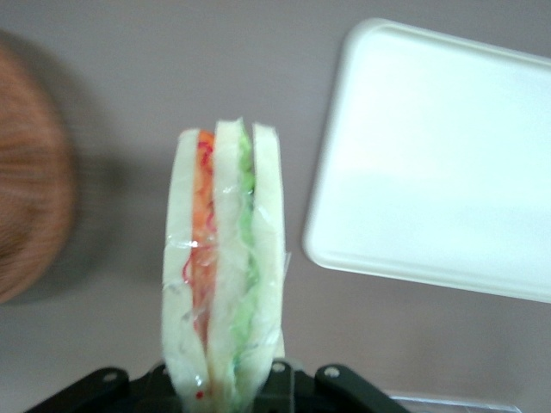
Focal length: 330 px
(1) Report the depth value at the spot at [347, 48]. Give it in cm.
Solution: 34.8 cm
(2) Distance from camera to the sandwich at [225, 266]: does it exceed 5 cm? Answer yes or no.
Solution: Yes
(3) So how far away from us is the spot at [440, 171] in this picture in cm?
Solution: 38.3 cm
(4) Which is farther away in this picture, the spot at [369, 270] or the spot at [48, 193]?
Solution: The spot at [369, 270]
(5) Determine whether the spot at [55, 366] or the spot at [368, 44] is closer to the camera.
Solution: The spot at [368, 44]
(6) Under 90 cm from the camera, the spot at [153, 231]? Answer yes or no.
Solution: Yes
